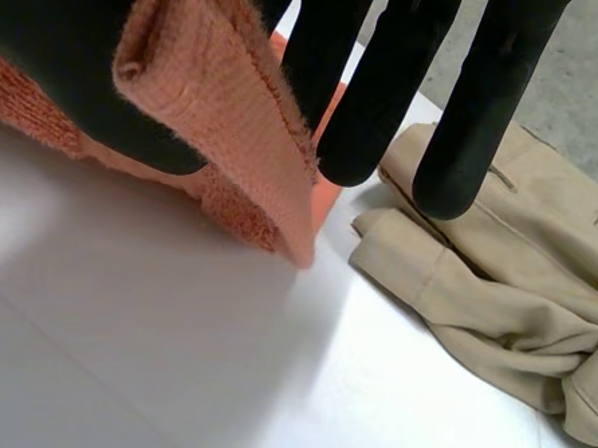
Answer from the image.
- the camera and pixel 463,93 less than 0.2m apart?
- yes
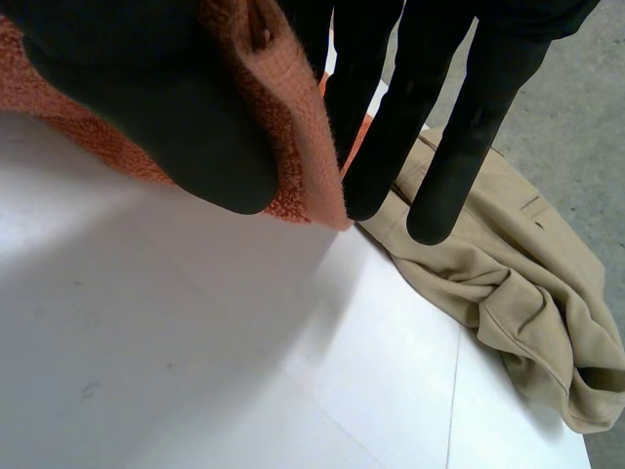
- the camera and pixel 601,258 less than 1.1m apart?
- yes
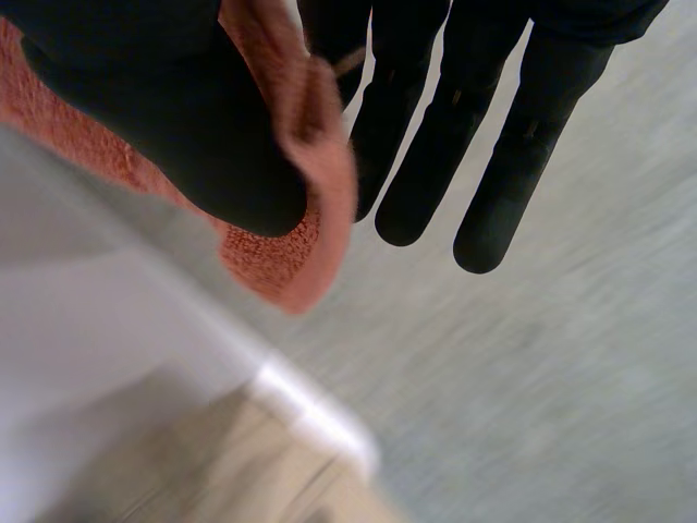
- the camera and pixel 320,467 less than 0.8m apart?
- yes
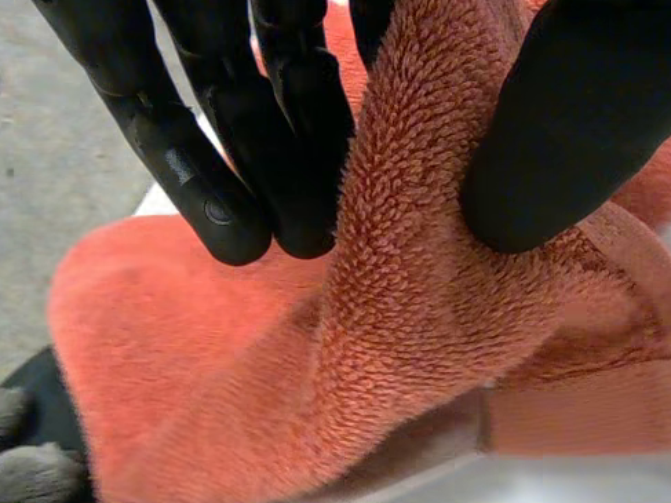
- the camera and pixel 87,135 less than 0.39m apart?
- no
